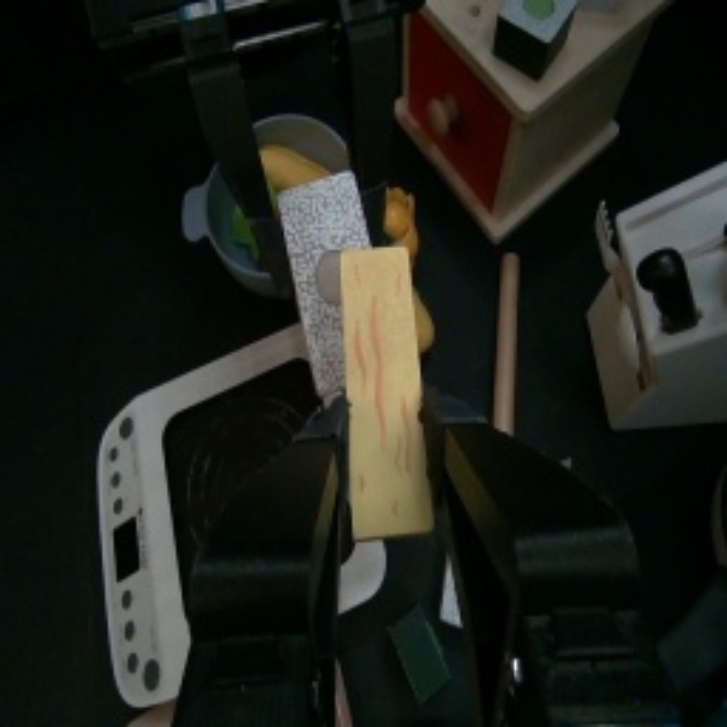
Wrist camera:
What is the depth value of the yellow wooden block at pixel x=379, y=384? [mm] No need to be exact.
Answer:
141 millimetres
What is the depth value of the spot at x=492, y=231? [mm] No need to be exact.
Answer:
405 millimetres
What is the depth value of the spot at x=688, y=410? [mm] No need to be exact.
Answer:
310 millimetres
